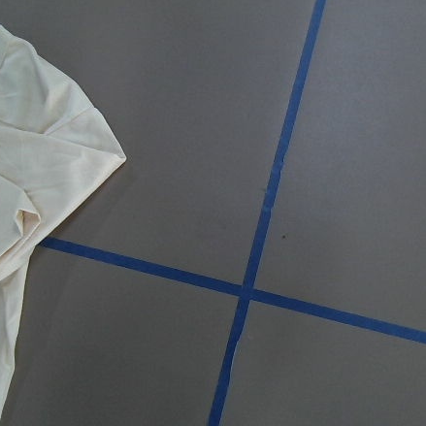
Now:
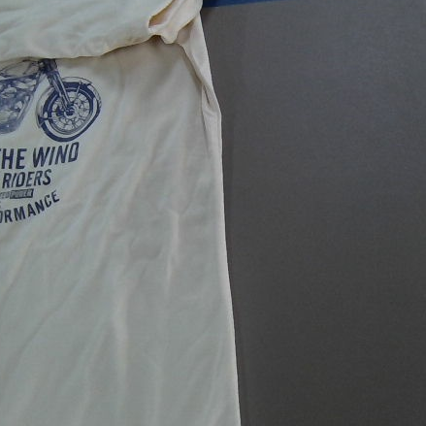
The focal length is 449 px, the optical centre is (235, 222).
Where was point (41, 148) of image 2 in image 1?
out of view
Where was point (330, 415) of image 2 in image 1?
out of view
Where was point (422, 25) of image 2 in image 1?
[202, 335]
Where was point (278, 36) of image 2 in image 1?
[87, 303]
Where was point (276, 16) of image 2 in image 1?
[93, 281]
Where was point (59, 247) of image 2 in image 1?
out of view
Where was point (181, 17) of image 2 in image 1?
[3, 272]
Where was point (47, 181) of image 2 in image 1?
out of view
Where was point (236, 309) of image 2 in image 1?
out of view
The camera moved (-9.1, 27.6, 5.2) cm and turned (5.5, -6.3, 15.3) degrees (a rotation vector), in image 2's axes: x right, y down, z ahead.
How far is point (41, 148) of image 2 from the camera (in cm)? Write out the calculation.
Match in image 1: out of view, so can't triangulate
Estimated depth: about 34.2 cm
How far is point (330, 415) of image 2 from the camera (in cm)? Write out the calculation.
Match in image 1: out of view, so can't triangulate
Estimated depth: about 25.9 cm
